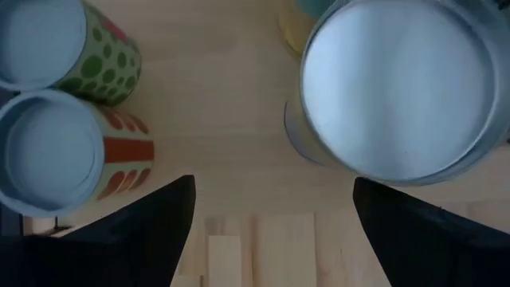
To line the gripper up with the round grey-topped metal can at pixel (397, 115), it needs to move 3.7 cm to the right.
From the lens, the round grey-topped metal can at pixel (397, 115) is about 8.5 cm away.
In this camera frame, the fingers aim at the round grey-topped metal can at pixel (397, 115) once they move up.
